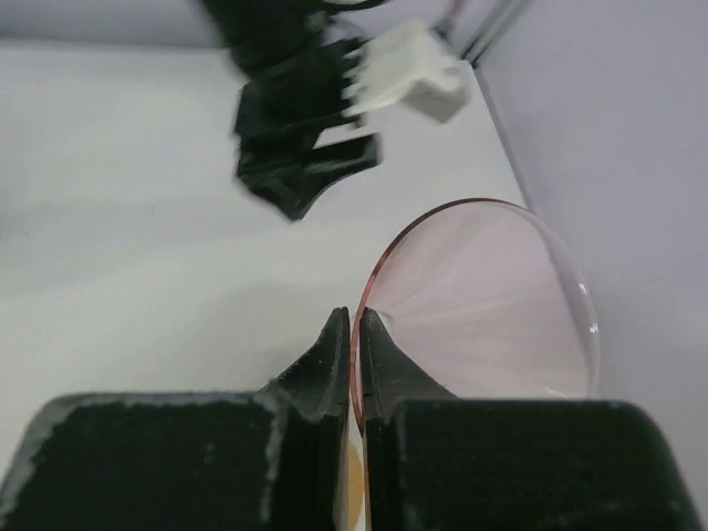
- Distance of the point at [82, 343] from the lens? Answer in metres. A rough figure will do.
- About 0.42 metres.
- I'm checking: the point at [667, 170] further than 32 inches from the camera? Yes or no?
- No.
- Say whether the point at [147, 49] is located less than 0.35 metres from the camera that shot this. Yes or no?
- No.
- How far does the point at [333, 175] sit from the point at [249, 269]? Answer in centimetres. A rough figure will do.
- About 24 centimetres.
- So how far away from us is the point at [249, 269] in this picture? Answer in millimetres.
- About 496 millimetres.
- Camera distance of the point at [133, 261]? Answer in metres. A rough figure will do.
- About 0.46 metres.
